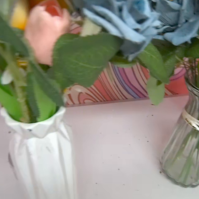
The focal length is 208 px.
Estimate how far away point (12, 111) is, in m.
0.207
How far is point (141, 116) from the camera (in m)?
0.590
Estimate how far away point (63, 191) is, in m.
0.274
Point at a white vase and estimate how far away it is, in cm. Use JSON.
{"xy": [43, 171], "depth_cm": 23.9}
